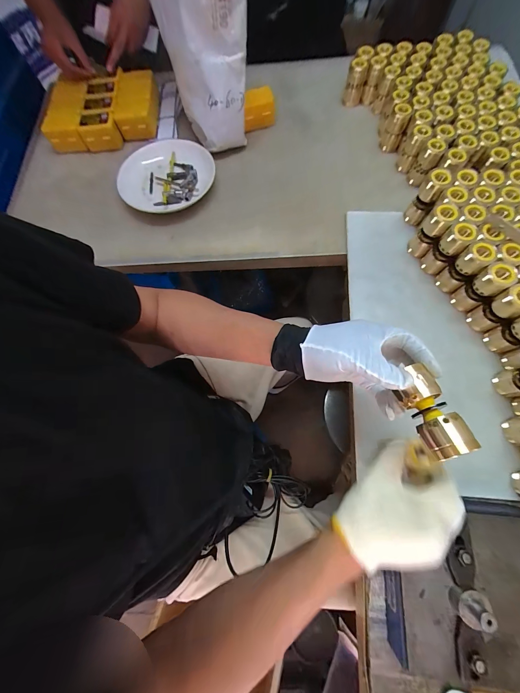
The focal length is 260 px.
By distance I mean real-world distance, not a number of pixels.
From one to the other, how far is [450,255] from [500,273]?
0.073 meters

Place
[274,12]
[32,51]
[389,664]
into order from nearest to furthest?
[389,664], [274,12], [32,51]

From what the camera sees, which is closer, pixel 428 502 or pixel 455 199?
pixel 428 502

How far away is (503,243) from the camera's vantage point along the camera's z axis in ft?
1.313

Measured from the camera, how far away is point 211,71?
0.477 meters

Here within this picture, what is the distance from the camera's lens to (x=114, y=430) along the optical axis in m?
0.406

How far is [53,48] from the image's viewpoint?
575mm

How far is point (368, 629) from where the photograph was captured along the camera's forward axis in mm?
351

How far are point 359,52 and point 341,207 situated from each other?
1.125 ft

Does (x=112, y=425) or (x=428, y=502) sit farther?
(x=112, y=425)

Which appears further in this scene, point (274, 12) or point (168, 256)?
point (274, 12)

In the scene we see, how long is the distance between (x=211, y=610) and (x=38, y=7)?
111.2 centimetres

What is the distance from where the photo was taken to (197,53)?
46.3 centimetres

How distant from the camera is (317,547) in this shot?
29.3 centimetres

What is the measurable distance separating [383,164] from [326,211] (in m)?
0.180

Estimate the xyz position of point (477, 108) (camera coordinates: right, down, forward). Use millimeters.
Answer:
(431, -470, 522)

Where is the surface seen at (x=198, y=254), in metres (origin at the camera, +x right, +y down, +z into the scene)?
(-0.123, -0.184, 0.529)

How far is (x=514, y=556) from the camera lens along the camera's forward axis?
0.325 m

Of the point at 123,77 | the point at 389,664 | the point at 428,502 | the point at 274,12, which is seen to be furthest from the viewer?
the point at 274,12

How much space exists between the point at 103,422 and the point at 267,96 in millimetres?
721

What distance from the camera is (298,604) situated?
277mm

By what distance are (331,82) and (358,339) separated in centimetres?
69.4

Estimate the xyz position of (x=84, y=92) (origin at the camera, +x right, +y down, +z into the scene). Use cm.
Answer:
(-40.4, -58.5, 60.8)
